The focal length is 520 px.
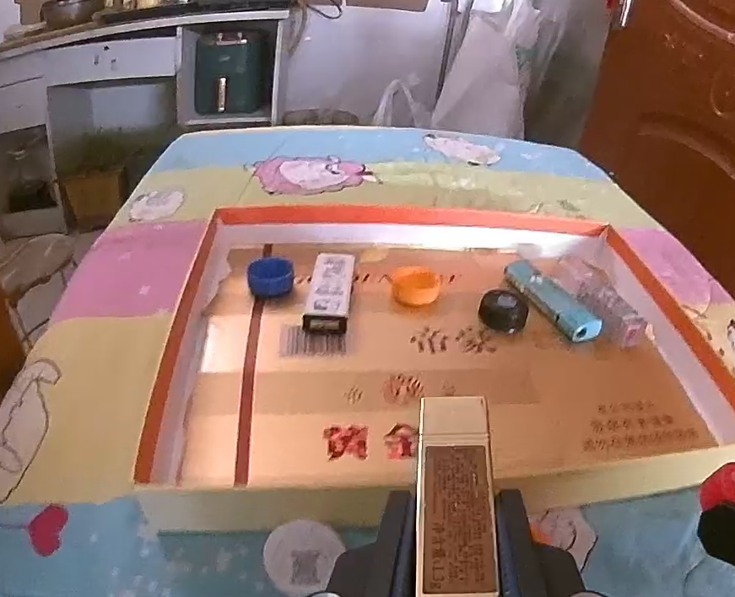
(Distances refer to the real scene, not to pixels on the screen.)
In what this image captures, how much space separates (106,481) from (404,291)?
0.198 metres

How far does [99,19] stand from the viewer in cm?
133.3

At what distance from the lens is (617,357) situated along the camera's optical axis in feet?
0.942

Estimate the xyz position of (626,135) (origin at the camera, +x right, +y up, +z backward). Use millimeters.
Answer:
(500, 346, -913)

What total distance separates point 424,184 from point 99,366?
13.23 inches

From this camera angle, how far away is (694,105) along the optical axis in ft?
2.311

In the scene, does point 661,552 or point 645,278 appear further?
point 645,278

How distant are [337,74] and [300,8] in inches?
12.54

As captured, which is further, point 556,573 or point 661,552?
point 661,552

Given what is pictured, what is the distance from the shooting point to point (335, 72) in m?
1.936

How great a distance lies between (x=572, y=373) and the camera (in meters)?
0.273

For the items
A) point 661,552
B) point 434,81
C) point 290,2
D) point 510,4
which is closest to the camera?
point 661,552

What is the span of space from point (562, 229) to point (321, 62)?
179.6 cm

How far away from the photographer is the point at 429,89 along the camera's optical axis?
2002 mm

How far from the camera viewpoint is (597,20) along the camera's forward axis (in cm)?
140.6

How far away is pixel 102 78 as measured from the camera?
4.720 feet

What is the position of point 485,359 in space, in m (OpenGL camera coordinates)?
(0.064, -0.033, -0.277)

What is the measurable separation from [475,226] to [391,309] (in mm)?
107

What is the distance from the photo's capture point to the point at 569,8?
1.670m

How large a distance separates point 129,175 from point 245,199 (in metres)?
1.554

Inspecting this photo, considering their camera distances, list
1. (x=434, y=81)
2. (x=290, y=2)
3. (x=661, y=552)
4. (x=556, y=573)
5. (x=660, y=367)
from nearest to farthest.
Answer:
(x=556, y=573), (x=661, y=552), (x=660, y=367), (x=290, y=2), (x=434, y=81)

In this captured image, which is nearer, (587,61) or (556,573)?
(556,573)

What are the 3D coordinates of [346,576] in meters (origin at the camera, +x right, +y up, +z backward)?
(-0.005, -0.051, -0.086)
